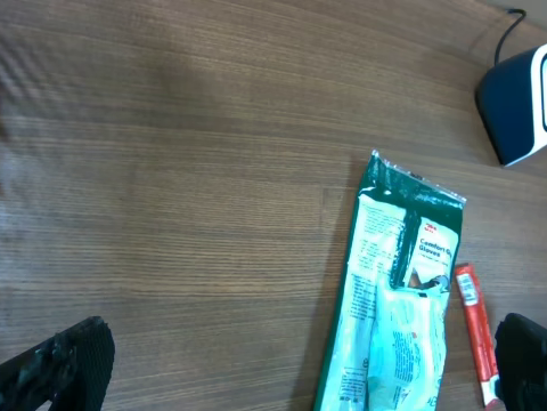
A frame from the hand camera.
- Report the depth value at the point at [228, 94].
1. 13.1 inches 2. 26.4 inches
- 1
- From where this photo was taken, how far away is the point at [246, 288]?
1. 12.3 inches 2. 26.3 inches
- 1
- the point at [335, 140] vs the point at [192, 234], which is further away
1. the point at [335, 140] 2. the point at [192, 234]
- 1
- Looking at this photo, what's the depth of the point at [76, 296]?
1. 25.1 inches 2. 16.4 inches 3. 10.7 inches 4. 7.0 inches
- 3
- Work out how far the point at [150, 198] is from the camera's viewpoint.
1. 11.8 inches 2. 8.0 inches
- 1
- Compute the depth of the point at [113, 242] in camera coordinates.
1. 5.7 inches 2. 11.2 inches
- 2
